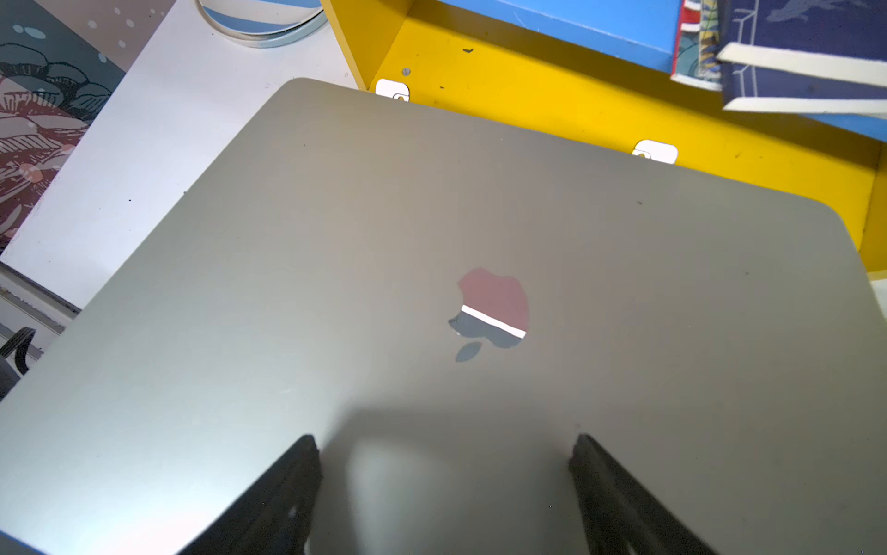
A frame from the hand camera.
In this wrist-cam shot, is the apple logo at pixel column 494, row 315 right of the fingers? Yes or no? yes
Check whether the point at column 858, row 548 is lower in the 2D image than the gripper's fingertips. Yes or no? Yes.
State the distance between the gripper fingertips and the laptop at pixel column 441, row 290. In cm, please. roughly 5.2 cm
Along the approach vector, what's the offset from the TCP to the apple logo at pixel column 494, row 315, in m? About 0.037 m.
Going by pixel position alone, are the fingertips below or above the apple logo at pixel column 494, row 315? Below.
